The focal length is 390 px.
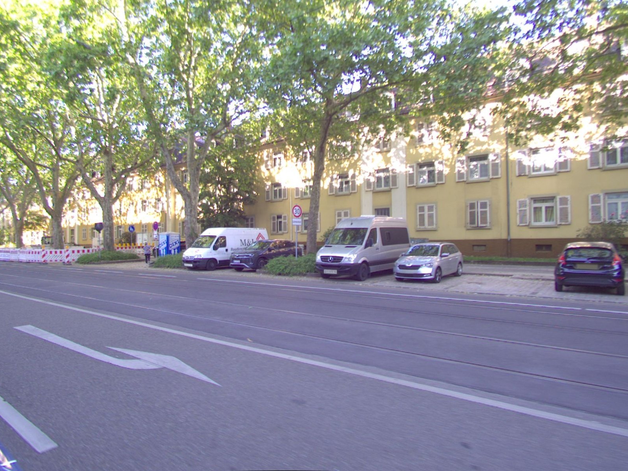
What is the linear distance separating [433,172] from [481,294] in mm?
16605

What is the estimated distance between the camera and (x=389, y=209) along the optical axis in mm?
29255

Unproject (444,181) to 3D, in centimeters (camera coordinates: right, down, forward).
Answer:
(873, -351, 2708)

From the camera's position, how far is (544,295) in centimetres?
1213

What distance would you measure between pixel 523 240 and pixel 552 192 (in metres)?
3.08

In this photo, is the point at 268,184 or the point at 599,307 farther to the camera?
the point at 268,184

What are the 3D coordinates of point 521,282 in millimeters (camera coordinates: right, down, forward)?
(7822, 1713, 15447)

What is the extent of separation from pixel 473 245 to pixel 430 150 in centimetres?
692

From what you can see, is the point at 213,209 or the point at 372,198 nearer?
the point at 372,198

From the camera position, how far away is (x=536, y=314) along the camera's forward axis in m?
8.32

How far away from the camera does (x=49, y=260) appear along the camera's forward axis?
30916 mm

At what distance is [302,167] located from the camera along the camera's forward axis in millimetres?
33880

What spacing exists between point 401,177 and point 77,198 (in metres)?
52.0

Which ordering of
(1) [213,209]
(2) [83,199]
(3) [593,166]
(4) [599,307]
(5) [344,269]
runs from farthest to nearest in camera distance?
(2) [83,199], (1) [213,209], (3) [593,166], (5) [344,269], (4) [599,307]

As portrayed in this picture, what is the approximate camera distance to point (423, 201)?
28.0m

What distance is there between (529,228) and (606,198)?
3861mm

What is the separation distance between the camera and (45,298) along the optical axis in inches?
427

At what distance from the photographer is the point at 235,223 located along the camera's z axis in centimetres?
3505

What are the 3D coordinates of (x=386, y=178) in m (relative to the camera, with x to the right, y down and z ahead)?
(5.46, -4.19, 30.12)

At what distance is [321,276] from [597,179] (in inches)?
658

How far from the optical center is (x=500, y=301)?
10480 mm

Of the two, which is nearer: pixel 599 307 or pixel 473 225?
pixel 599 307

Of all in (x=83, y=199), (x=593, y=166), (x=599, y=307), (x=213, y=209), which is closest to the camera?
(x=599, y=307)
